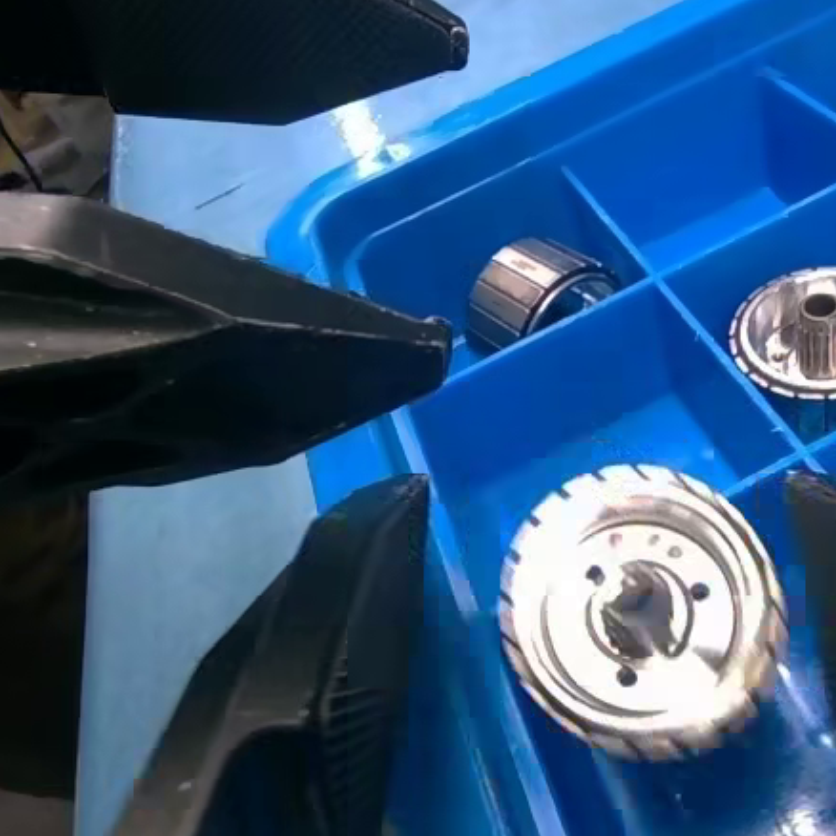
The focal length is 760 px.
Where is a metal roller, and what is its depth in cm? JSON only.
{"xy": [642, 611], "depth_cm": 10.9}
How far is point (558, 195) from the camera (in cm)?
18.9
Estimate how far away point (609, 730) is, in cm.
9.9
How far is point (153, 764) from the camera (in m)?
0.06
